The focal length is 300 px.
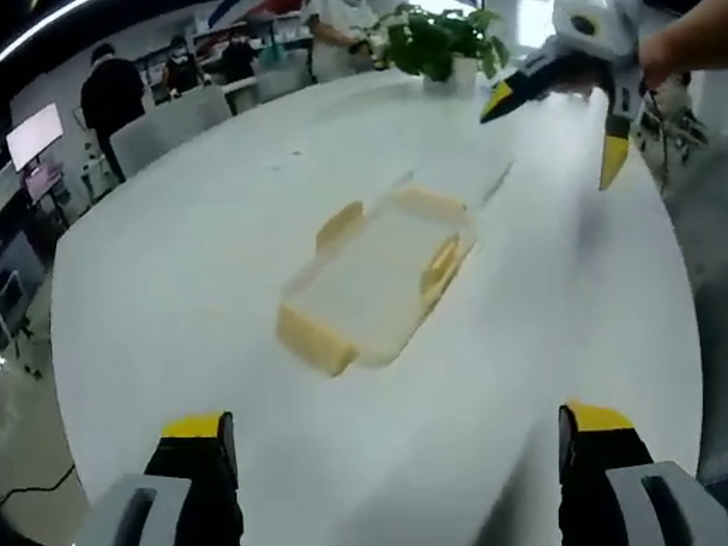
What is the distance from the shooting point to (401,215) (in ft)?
0.979

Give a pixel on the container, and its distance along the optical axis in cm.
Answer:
[377, 274], 24.4 cm

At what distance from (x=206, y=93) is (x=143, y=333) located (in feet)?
3.120

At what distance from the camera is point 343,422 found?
163mm

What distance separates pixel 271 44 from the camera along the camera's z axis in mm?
3181

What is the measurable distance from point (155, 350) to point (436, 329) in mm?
242

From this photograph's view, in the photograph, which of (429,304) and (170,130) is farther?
(170,130)

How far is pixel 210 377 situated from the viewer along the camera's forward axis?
193mm

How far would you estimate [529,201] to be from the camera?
0.974 feet

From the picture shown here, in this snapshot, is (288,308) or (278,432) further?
(288,308)

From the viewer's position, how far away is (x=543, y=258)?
23.2cm

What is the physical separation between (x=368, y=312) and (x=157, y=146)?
953 millimetres

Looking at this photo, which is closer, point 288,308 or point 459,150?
point 288,308

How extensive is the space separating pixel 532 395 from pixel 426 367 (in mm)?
72

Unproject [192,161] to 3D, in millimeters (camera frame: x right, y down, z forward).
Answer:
(-407, -256, 580)

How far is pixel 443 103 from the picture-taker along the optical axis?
629 millimetres

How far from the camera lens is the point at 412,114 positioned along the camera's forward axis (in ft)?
1.846

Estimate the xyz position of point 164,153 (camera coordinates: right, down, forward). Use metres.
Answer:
(-0.659, -0.380, 0.751)
